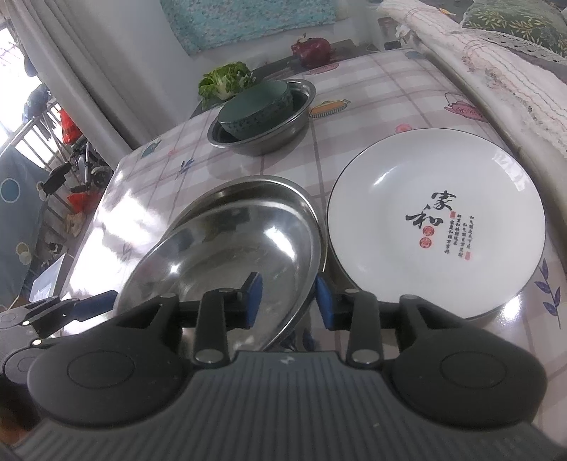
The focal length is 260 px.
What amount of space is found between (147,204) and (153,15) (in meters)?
2.017

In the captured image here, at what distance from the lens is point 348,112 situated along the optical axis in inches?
13.80

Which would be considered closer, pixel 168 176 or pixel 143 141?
pixel 168 176

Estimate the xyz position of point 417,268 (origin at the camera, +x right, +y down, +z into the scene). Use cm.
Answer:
(9.8, 4.0, 18.1)

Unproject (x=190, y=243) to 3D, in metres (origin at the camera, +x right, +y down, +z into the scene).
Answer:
(-0.076, 0.021, 0.198)

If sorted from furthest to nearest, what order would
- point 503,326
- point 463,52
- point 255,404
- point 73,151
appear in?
point 73,151
point 463,52
point 503,326
point 255,404

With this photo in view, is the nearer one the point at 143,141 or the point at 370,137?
the point at 370,137

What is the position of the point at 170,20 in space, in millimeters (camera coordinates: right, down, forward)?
(-951, -1594, 1573)

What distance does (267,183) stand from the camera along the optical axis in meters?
0.215

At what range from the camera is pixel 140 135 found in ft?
5.168

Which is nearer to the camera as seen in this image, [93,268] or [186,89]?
[93,268]

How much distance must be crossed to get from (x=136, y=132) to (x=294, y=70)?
1361 millimetres

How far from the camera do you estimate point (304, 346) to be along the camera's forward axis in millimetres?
187

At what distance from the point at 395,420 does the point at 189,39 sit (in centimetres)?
238.8

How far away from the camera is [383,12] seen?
57.3cm

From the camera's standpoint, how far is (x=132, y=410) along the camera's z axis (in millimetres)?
35

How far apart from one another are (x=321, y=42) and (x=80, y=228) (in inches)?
88.94

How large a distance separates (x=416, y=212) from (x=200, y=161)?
13.85 inches

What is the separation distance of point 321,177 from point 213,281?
16.7cm

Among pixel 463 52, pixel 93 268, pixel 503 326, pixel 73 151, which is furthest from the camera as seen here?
pixel 73 151

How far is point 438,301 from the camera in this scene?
15.7 centimetres

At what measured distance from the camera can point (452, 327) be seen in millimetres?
65

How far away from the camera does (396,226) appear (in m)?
0.210
